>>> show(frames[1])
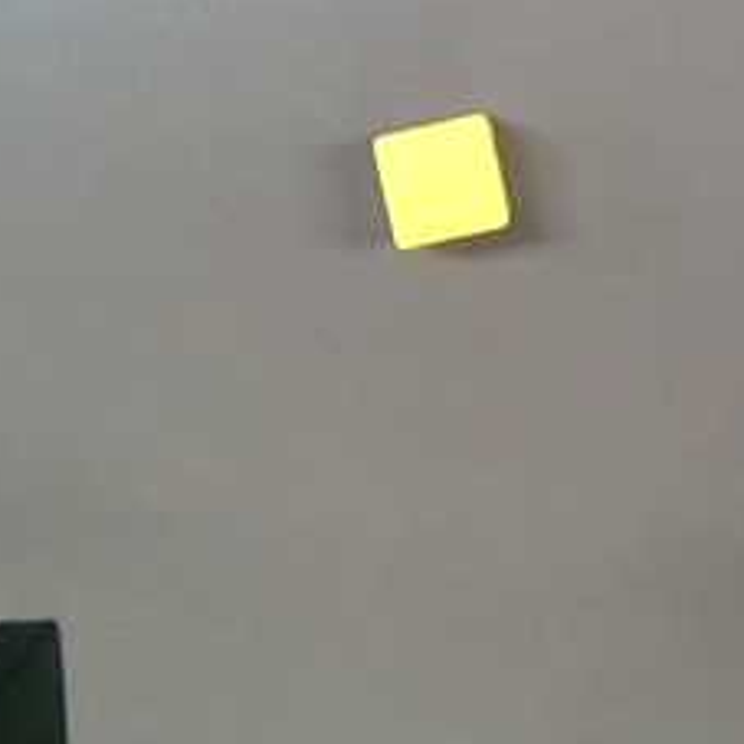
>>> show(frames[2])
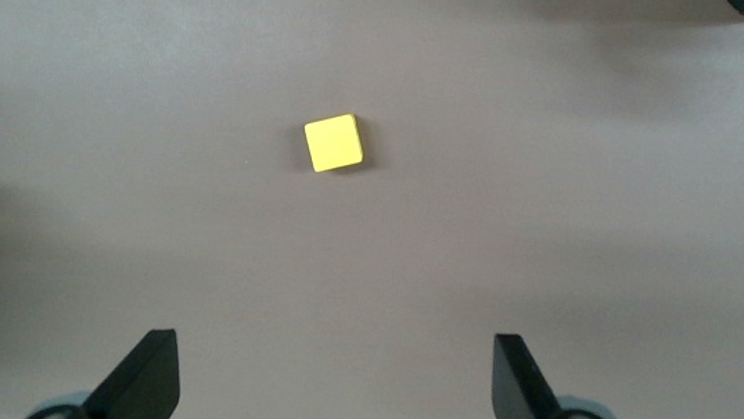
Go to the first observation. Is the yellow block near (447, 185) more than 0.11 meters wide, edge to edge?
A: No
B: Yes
A
